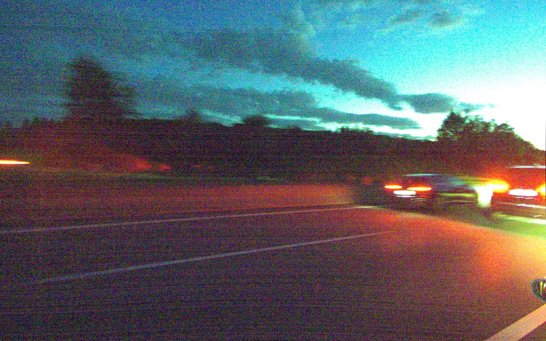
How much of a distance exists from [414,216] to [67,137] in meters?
51.4

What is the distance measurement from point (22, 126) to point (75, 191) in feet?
232

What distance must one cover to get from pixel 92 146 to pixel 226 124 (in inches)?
851

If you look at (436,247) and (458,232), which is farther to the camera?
(458,232)

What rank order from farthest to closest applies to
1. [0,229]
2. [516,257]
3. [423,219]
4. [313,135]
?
1. [313,135]
2. [423,219]
3. [0,229]
4. [516,257]

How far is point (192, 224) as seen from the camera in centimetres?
725

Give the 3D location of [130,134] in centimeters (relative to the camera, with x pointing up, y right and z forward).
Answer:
(620, -2454, 4750)

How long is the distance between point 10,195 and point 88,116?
147 ft

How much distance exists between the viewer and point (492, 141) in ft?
239

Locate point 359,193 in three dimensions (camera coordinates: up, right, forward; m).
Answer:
(-0.63, 2.68, 8.91)

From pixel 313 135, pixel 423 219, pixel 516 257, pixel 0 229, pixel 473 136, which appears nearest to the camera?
pixel 516 257

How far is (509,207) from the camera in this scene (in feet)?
18.4

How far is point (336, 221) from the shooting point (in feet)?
26.9

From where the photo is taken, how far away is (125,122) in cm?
4496

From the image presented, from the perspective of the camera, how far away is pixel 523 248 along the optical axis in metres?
5.69

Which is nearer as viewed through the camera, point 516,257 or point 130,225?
point 516,257

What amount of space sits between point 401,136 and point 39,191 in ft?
227

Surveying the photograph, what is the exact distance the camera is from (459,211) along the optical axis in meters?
6.35

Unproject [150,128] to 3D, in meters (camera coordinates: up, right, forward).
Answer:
(7.53, -22.03, 49.40)

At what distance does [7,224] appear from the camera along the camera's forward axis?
6791mm

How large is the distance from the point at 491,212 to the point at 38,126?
7252cm

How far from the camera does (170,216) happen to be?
8376 millimetres
